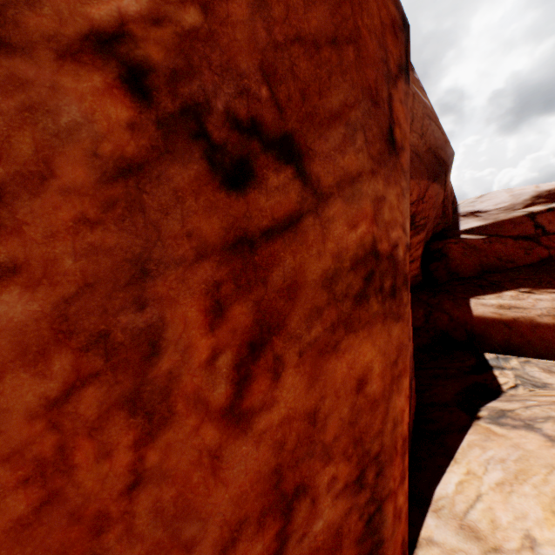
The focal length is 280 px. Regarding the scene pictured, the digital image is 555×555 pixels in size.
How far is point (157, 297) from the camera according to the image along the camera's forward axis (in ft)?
4.50

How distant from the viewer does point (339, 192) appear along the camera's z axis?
1.77 m

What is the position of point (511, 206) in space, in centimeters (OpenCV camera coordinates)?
(1091, -332, 1296)

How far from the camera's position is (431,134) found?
10.9m

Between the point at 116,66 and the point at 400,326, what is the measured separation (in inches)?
95.7

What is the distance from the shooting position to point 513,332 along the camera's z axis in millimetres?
8544

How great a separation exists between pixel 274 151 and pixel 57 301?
51.4 inches

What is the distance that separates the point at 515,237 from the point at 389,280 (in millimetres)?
12889

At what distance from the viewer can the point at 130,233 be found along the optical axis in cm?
131

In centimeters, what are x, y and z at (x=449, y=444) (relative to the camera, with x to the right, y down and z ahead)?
(264, 257, 427)

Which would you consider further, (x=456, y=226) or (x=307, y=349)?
(x=456, y=226)

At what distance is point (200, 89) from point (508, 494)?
4.82 meters

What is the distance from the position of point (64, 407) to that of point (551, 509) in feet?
14.4

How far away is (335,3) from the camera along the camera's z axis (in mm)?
1707

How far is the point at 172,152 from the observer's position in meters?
1.37

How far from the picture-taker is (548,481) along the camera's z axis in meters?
3.10

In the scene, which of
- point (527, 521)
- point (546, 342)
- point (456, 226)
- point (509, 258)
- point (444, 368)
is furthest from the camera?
point (456, 226)

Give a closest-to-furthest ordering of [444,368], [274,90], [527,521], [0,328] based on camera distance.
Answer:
[0,328], [274,90], [527,521], [444,368]

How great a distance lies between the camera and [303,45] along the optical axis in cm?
163

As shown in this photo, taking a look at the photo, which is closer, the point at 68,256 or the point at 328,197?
the point at 68,256

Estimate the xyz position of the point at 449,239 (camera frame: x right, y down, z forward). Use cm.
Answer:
(742, -165, 1204)

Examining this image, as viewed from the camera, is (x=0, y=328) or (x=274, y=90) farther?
(x=274, y=90)

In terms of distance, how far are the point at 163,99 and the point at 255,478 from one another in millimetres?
2089
